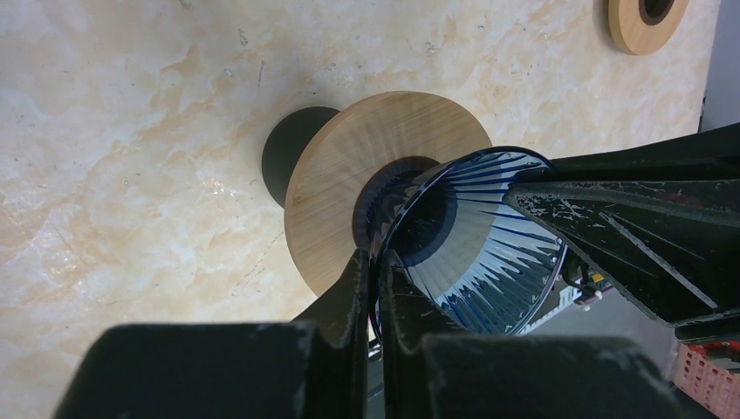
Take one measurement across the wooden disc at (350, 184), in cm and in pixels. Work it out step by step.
True size ≈ 10.0 cm
Endpoints: (287, 240), (449, 99)
Apparent size = √((449 − 287)² + (240 − 99)²) = 215 px
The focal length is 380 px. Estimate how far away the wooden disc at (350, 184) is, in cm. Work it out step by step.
Depth = focal length × true size / apparent size = 380 × 10.0 / 215 = 17.7 cm
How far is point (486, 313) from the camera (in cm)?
18.5
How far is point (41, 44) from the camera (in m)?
0.214
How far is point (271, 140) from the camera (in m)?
0.287
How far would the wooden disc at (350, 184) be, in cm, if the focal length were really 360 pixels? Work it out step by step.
Depth = focal length × true size / apparent size = 360 × 10.0 / 215 = 16.7 cm
